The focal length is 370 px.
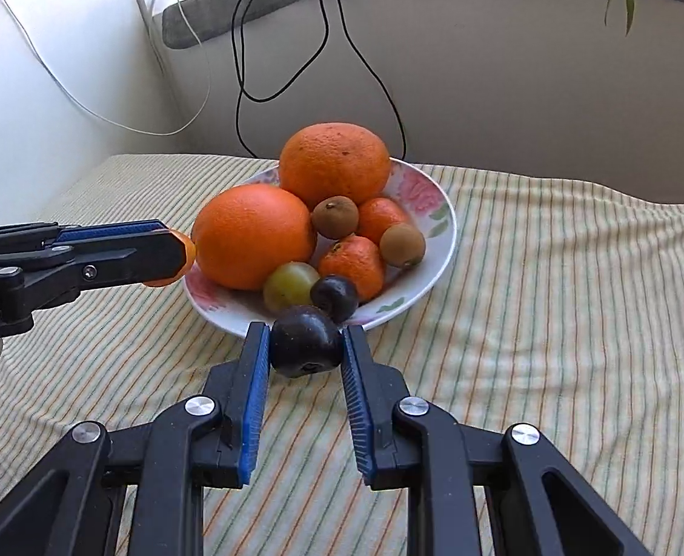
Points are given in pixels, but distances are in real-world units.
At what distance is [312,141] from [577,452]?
0.23 metres

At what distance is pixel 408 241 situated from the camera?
0.20 metres

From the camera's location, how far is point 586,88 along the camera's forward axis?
13.43 inches

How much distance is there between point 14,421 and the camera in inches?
7.07

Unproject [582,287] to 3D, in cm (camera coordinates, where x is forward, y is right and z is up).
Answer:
(20.1, 15.3, -1.0)

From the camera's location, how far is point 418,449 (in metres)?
0.07

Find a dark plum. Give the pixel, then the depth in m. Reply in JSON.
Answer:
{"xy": [305, 349], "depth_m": 0.113}

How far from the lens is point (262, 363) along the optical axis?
0.10 m

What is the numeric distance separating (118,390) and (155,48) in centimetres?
61.5

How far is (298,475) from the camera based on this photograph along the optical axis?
0.16 metres

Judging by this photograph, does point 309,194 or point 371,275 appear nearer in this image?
point 371,275

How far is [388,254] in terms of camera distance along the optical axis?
0.20 meters

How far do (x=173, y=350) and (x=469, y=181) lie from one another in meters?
0.26

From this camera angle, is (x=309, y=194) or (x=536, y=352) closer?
(x=536, y=352)

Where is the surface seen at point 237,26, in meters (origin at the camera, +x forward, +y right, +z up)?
(0.429, -0.142, 0.358)

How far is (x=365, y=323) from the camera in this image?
7.01 inches

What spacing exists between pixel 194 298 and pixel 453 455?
176 millimetres

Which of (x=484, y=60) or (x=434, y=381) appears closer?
(x=434, y=381)
